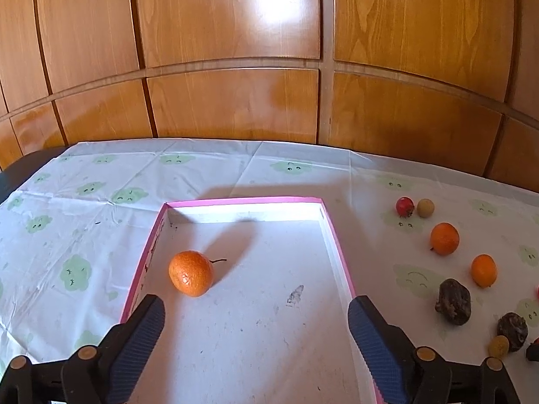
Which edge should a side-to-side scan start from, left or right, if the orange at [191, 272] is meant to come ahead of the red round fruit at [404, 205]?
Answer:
left
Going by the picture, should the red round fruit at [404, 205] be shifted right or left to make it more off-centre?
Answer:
right
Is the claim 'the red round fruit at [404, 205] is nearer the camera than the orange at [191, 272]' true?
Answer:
no
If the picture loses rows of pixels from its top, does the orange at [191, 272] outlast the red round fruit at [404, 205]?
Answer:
yes
